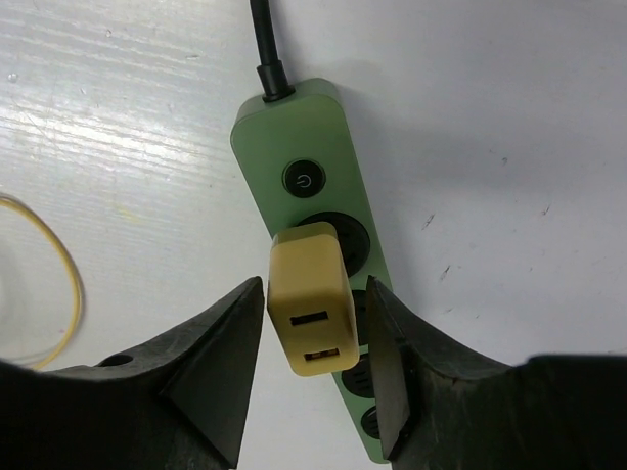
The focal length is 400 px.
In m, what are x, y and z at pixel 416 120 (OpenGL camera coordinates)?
(0.046, 0.052, -0.179)

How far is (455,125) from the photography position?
180mm

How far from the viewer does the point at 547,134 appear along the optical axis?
183mm

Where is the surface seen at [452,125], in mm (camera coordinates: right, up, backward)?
(63, 50, -180)

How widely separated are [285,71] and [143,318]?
159 millimetres

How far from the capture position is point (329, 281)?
0.131 metres

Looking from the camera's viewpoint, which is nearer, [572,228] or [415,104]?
[415,104]

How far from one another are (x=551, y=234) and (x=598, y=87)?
7.7 cm

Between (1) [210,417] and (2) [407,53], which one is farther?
(2) [407,53]

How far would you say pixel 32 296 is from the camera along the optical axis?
0.730 feet

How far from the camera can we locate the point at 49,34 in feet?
0.513

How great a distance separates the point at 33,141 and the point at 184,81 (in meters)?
0.074

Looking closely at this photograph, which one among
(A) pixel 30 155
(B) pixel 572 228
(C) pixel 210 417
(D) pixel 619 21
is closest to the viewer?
(C) pixel 210 417

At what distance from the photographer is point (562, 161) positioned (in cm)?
19.0

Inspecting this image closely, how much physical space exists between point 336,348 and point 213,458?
0.212 ft

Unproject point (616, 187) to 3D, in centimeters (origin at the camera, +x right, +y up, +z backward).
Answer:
(15.5, 2.4, -19.8)

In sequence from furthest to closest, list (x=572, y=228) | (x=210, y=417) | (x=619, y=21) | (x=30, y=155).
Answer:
(x=572, y=228), (x=30, y=155), (x=619, y=21), (x=210, y=417)

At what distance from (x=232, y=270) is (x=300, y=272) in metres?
0.090

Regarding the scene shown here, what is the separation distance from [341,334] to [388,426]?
2.03 inches

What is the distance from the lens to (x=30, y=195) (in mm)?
191

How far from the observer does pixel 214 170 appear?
187 millimetres

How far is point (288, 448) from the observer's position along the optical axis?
0.303 metres

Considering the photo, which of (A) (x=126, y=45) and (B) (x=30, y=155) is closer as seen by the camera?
(A) (x=126, y=45)
